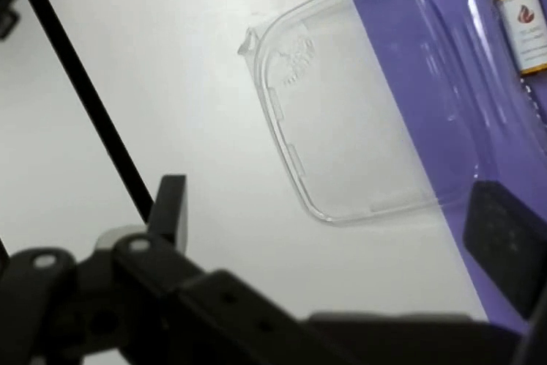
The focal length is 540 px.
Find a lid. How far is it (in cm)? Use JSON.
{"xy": [359, 78], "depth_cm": 41.5}
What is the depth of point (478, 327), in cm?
9.5
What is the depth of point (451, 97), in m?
0.395
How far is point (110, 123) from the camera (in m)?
0.491
